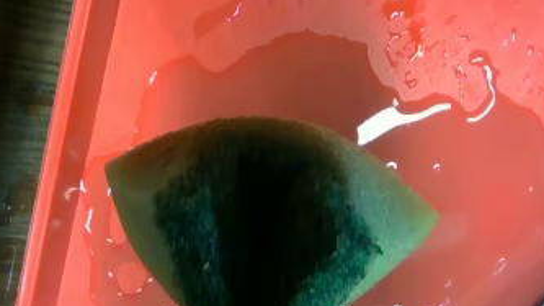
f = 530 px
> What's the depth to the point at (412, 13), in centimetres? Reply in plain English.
Maybe 19.3 centimeters.
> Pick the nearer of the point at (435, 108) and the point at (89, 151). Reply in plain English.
Going with the point at (89, 151).
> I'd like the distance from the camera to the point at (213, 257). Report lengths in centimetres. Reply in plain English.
The camera is 7.6 centimeters from the point at (213, 257).
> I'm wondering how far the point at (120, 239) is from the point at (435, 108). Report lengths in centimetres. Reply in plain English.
13.0 centimeters or so.
